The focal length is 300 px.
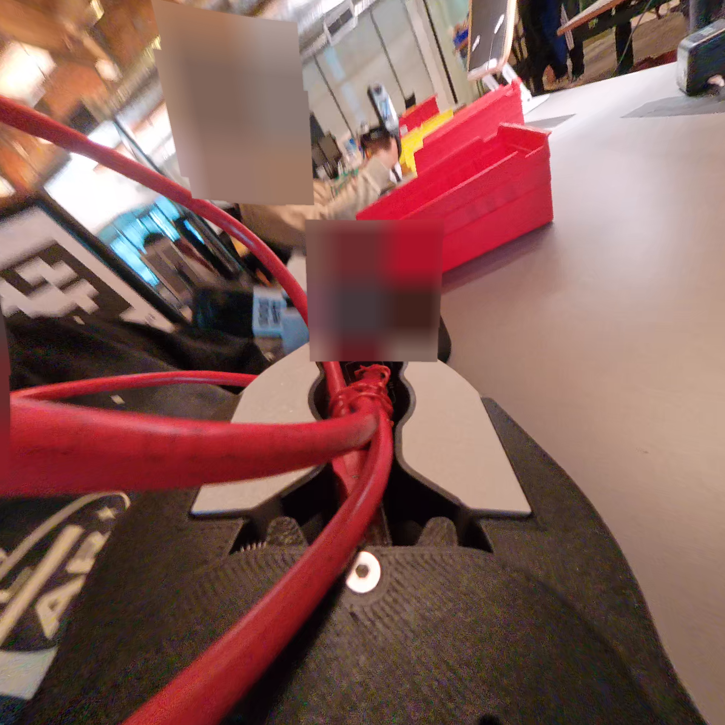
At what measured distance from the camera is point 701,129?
1.226ft

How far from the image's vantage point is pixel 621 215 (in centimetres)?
33.7

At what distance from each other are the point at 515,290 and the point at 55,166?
578.7 cm

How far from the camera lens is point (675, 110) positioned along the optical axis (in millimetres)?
439

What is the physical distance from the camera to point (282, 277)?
4.60 inches

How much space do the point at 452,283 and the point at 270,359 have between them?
0.282 m

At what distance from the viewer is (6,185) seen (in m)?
3.654

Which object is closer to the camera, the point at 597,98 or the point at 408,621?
the point at 408,621

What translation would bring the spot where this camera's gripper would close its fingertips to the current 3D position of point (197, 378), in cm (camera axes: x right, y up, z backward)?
(-9.8, -1.8, -3.7)

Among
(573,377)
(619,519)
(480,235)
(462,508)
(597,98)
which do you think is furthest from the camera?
(597,98)

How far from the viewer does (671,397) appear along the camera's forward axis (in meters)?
0.189

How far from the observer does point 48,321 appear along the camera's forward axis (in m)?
0.298

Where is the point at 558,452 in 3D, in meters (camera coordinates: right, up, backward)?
(0.129, -0.059, -0.200)

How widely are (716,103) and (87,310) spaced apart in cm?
97.7

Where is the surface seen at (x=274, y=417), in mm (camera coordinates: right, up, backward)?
(-25, -16, -86)

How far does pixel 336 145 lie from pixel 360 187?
3.700 m

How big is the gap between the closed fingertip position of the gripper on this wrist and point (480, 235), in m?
0.352

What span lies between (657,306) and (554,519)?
27.0cm

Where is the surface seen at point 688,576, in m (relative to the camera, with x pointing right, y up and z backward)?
(0.146, -0.096, -0.136)

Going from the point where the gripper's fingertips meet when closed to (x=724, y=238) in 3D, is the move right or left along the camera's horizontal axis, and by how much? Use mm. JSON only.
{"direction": "right", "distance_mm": 295}

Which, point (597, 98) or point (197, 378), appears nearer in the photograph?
point (197, 378)

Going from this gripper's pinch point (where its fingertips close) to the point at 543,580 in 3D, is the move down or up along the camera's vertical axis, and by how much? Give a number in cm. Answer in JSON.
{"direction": "down", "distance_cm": 4.6}

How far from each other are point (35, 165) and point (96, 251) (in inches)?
208.70

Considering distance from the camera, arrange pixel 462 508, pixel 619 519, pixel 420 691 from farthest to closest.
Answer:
pixel 619 519 > pixel 462 508 > pixel 420 691

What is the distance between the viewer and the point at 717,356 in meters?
0.191

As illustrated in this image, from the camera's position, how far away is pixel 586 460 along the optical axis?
188 mm

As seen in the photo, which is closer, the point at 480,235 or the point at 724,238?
the point at 724,238
